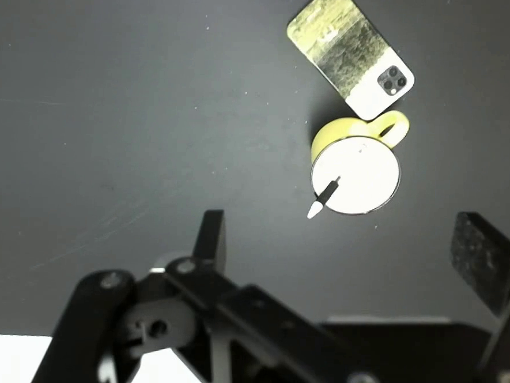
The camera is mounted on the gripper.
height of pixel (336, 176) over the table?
8.4 centimetres
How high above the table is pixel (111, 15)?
0.0 centimetres
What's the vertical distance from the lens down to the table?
50.4 centimetres
